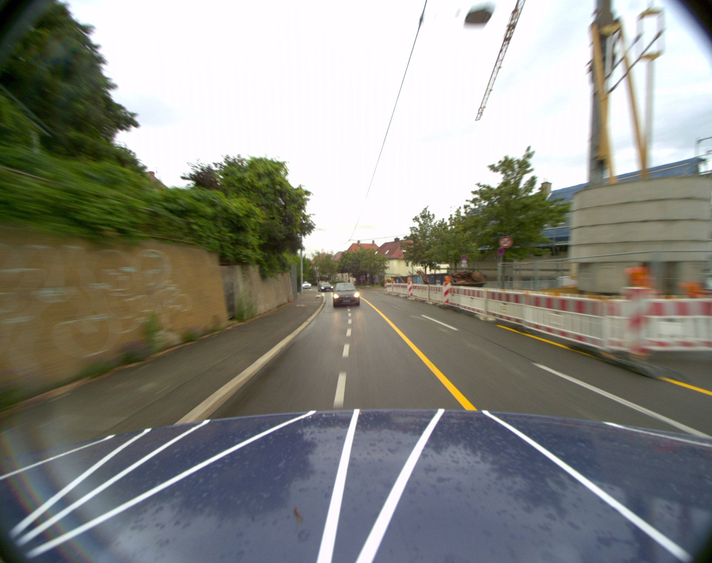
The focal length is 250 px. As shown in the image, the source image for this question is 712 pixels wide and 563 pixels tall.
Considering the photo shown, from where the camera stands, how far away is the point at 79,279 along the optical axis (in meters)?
3.92

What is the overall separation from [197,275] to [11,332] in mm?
3867

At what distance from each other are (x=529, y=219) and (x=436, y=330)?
9.10 meters

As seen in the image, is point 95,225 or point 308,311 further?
point 308,311

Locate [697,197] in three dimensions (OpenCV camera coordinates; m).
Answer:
(9.53, -2.43, 7.01)

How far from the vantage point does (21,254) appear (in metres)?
3.26

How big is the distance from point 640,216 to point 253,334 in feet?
39.1

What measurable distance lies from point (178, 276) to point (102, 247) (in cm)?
188

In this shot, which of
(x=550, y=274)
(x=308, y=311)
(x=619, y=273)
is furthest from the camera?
(x=550, y=274)

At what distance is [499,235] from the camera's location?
1384cm

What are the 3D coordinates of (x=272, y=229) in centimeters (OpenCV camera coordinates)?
(-370, -239, 1084)

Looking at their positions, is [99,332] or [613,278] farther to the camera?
[613,278]

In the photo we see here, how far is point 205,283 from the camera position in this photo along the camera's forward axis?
7.15 meters

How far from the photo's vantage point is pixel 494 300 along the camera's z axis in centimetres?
815

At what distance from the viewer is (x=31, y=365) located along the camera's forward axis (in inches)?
128

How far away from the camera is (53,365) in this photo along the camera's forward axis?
3.46 metres

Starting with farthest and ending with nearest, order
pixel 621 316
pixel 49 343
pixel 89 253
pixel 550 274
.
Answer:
pixel 550 274 > pixel 621 316 > pixel 89 253 > pixel 49 343

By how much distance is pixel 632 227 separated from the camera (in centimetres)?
739

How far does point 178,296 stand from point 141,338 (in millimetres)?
1394

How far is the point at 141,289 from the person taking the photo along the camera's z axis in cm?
499

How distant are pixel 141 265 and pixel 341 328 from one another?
5745 millimetres

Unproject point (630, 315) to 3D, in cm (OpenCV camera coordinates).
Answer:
(418, 47, 384)

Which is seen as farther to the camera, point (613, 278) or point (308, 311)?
point (308, 311)
